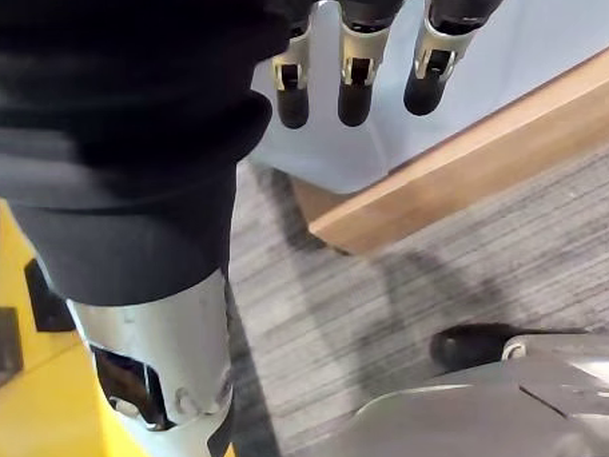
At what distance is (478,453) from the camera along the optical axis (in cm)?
13.1

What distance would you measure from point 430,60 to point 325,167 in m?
0.25

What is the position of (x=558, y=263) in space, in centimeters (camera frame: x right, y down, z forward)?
(32.9, 4.5, 53.9)

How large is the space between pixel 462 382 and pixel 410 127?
244 millimetres

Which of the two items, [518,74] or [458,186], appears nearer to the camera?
[518,74]

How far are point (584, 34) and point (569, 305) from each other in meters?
0.33

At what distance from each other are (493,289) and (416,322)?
0.378ft

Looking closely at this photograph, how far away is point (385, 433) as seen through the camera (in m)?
0.16

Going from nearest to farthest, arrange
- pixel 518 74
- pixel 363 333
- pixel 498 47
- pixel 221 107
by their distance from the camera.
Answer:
pixel 221 107 < pixel 498 47 < pixel 518 74 < pixel 363 333

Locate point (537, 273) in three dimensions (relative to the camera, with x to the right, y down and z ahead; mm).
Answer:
(306, 58, 547)

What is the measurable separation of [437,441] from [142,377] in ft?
0.35

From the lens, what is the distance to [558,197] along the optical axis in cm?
55.3

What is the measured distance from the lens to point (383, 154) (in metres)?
0.41

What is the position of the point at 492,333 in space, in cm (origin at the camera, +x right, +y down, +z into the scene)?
(25.0, 13.9, 55.7)

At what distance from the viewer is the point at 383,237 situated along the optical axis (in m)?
0.59

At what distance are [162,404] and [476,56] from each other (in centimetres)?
32.9

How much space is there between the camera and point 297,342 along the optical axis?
67.2cm

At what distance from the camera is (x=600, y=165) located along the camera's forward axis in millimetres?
540

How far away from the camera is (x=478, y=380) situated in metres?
0.19

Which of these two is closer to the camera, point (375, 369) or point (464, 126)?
point (464, 126)

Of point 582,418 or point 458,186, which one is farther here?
point 458,186

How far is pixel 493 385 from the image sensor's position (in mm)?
176

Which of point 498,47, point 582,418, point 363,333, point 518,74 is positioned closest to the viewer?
point 582,418
